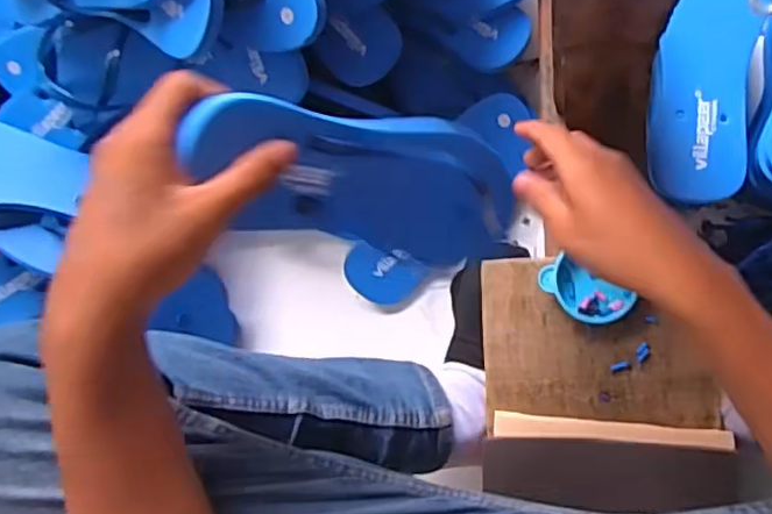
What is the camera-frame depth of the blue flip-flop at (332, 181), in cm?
43.4
